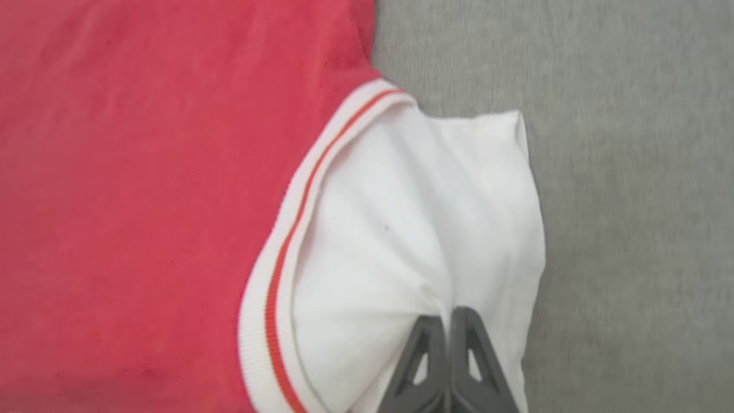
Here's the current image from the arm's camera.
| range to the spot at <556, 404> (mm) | 141 |
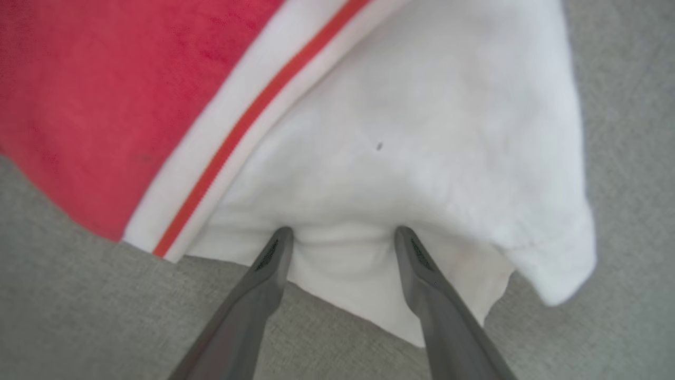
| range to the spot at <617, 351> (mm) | 103 |
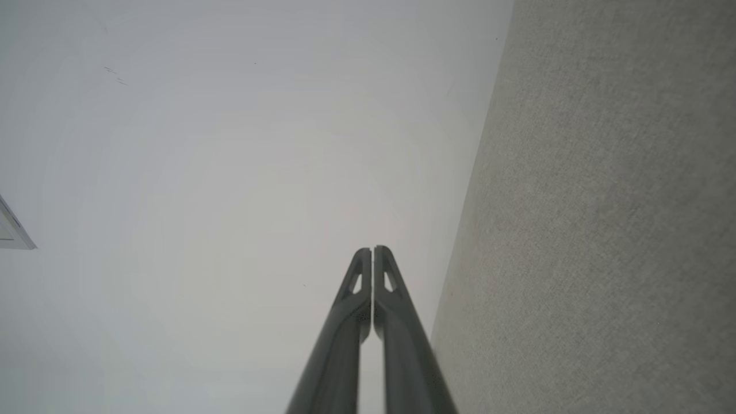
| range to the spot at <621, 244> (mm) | 153 |
